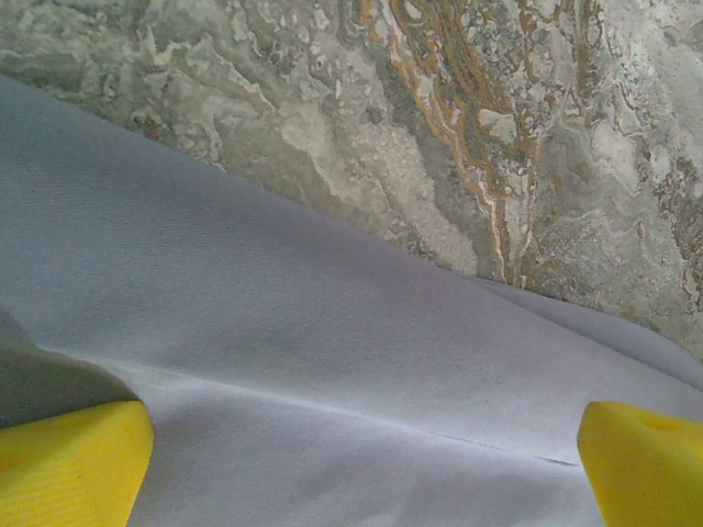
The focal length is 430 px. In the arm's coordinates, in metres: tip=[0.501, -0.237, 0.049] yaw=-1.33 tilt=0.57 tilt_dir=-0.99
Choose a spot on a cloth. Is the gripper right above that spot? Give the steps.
Cloth: pixel (327, 379)
Going straight down, the gripper lands at: (331, 393)
Offset right in the picture ≈ -0.001 m
Offset up in the picture ≈ 0.004 m
Picture right, in the arm's axes = (cos(yaw), sin(yaw)) = (cos(-1.33), sin(-1.33)) = (0.238, -0.971)
Picture up, in the arm's axes = (-sin(yaw), cos(yaw)) = (0.971, 0.238)
Move = offset right × picture right + offset up × picture up = -0.001 × (0.238, -0.971) + 0.004 × (0.971, 0.238) = (0.004, 0.002) m
Target = tip + move = (0.501, -0.237) + (0.004, 0.002) = (0.505, -0.235) m
Length of the move = √(0.004² + 0.002²) = 0.004 m
Lined up (within 0.02 m)? 0.004 < 0.02, so yes
